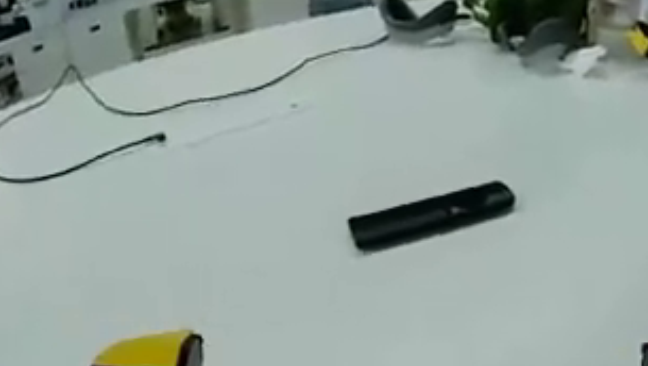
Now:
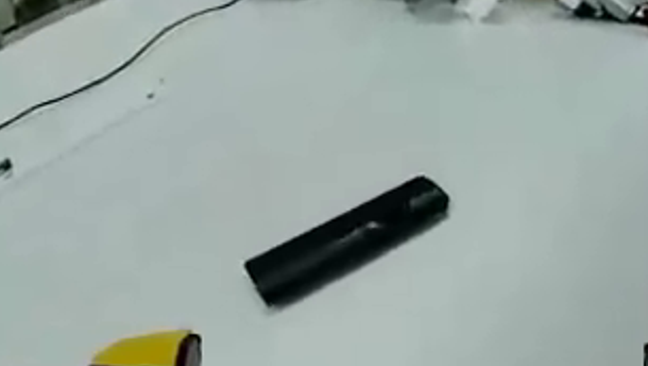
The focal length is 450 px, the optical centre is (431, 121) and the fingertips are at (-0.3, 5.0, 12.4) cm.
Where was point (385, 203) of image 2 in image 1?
[467, 195]
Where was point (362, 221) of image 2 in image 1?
[447, 204]
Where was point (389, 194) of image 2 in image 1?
[472, 190]
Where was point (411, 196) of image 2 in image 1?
[488, 194]
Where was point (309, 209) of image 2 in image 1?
[407, 195]
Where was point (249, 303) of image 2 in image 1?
[343, 248]
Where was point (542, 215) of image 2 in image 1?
[592, 222]
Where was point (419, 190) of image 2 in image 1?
[495, 190]
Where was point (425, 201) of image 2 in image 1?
[498, 199]
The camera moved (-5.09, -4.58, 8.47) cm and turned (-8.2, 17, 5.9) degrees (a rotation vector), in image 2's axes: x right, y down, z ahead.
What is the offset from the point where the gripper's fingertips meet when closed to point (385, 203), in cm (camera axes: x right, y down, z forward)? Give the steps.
Same point in image 1: (467, 195)
Lens distortion: small
With the camera's turn undone = (467, 195) rotated by (8.2, -17, -5.9) degrees = (336, 133)
Parallax in y = 133 - 203 = -70 px
Pixels from centre = 133 - 121 = 12 px
Depth = (focal length * move down - pixels from centre * move ahead) / parallax = (450 * (-4.58) - 12 * 8.47) / (-70) = (-2061 - 101.64) / (-70) = -2162.64 / (-70) = 30.9 cm
Right of the camera = (x - centre x) * depth / focal length = (385 - 431) * 30.9 / 450 = -3.2 cm
Down from the camera = (y - centre y) * depth / focal length = (203 - 121) * 30.9 / 450 = 5.6 cm
From the fingertips = (right, down, depth) - fingertips = (-3.2, 5.6, 30.9) - (-0.3, 5.0, 12.4) = (-2.9, 0.6, 18.5) cm
Would closing now pinch that exact spot? no
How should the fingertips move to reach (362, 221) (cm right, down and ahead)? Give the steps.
Same point in image 1: (447, 204)
Lens distortion: small
With the camera's turn undone = (447, 204) rotated by (8.2, -17, -5.9) degrees = (317, 145)
Parallax in y = 145 - 221 = -76 px
Pixels from centre = 145 - 121 = 24 px
Depth = (focal length * move down - pixels from centre * move ahead) / parallax = (450 * (-4.58) - 24 * 8.47) / (-76) = (-2061 - 203.28) / (-76) = -2264.28 / (-76) = 29.8 cm
Right of the camera = (x - centre x) * depth / focal length = (362 - 431) * 29.8 / 450 = -4.6 cm
Down from the camera = (y - centre y) * depth / focal length = (221 - 121) * 29.8 / 450 = 6.6 cm
From the fingertips = (right, down, depth) - fingertips = (-4.6, 6.6, 29.8) - (-0.3, 5.0, 12.4) = (-4.3, 1.6, 17.4) cm
Would closing now pinch that exact spot? no
